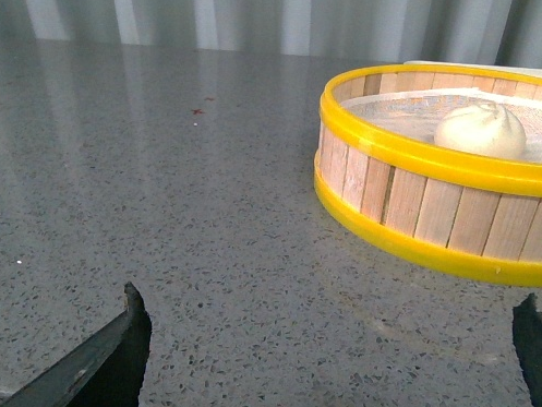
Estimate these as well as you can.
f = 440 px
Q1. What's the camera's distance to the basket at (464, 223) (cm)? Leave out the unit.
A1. 21.3

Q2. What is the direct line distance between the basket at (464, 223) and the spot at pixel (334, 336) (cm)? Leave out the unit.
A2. 8.8

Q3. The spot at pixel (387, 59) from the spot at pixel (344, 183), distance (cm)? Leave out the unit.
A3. 56.7

